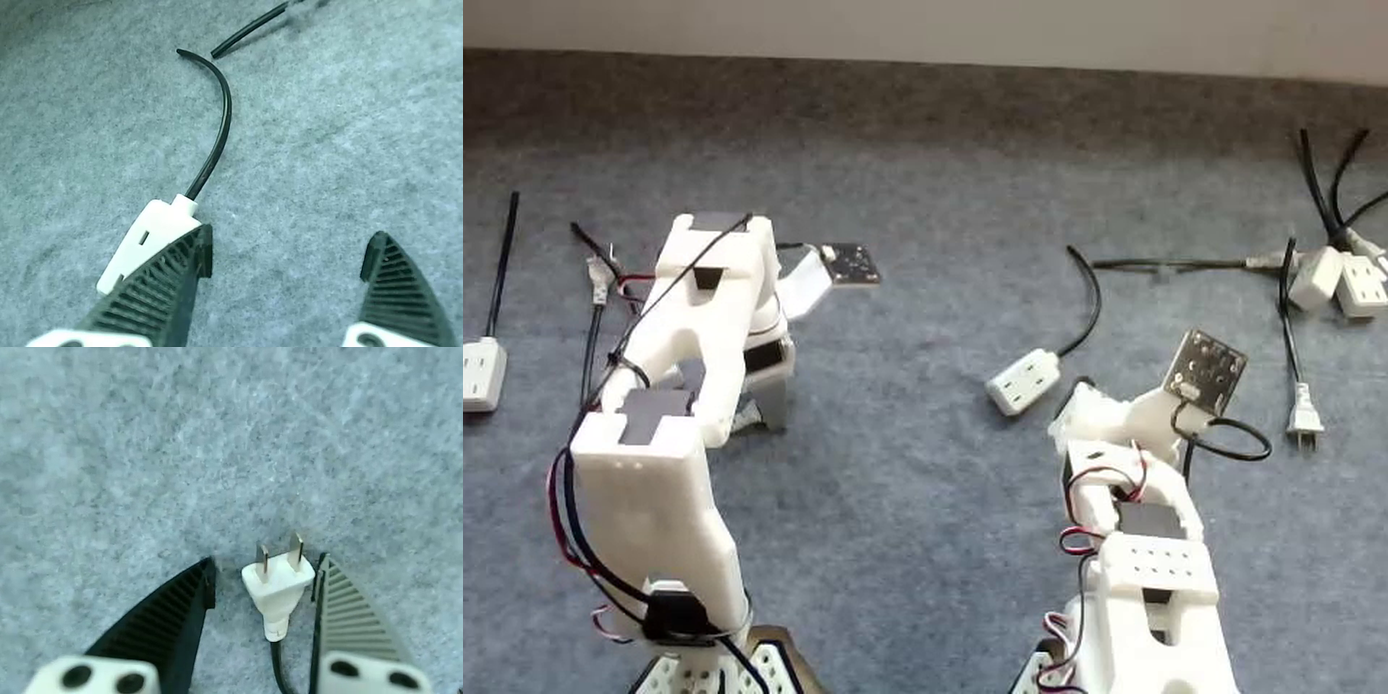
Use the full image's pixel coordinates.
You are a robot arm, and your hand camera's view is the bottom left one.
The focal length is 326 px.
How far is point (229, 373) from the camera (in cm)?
8.6
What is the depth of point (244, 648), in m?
0.14
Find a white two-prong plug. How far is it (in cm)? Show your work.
Pixel: (278, 583)
Edges: (253, 599), (314, 576)
Size in pixels = sqrt((314 - 253)^2 + (599 - 576)^2) = 65 px
True size ≈ 2.4 cm
Depth = focal length * true size / size in pixels = 326 * 2.4 / 65 = 12.0 cm
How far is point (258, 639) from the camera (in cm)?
14.3
